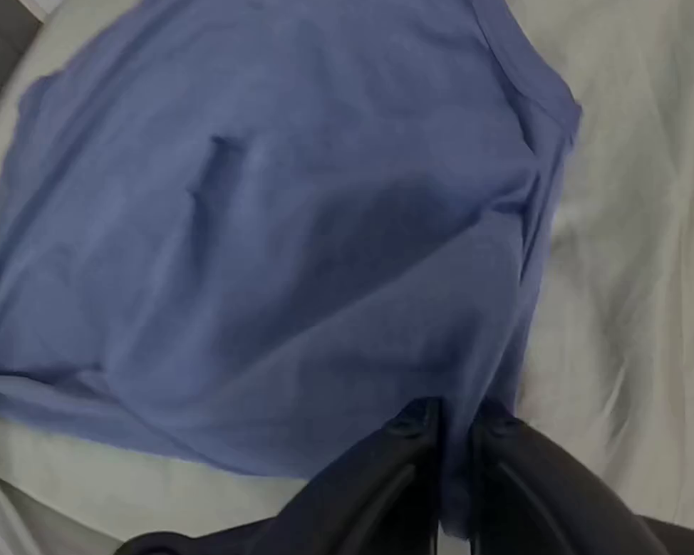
- how far past pixel column 659, row 461 is pixel column 163, row 369, depth-wise
I need it in mm.
- 73 mm
- how far past pixel column 494, row 536 is pixel column 609, row 365, depth-wise
I need it in mm.
- 49 mm
- how far past pixel column 562, row 410 is pixel column 236, row 341, depth-wise
I need it in mm.
- 40 mm
- i need the depth for pixel column 663, row 34
I need it in mm.
- 138 mm
